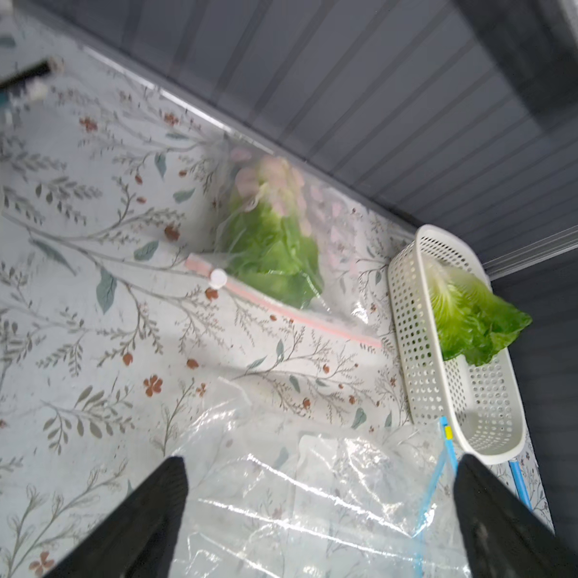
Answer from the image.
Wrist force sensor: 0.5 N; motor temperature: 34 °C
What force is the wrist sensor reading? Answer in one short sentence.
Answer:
The wrist force sensor reads 0.5 N.
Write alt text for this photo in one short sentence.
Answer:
Leafy greens in a clear zip bag and a white basket sit on a patterned surface, with another clear bag nearby.
What's the remaining forward stroke to the pink-zipped bag @ column 287, row 313 (cm)?
Answer:
The forward offset of the pink-zipped bag @ column 287, row 313 from the gripper's fingertips along the gripper's pointing direction is 23.7 cm.
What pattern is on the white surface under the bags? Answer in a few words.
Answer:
Leafy sprigs and small flowers
Does the direction the gripper faces take it within 5 cm of the pink-zipped bag @ column 287, row 313?
Answer:
no
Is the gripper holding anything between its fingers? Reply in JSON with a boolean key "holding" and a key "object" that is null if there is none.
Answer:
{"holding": false, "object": null}
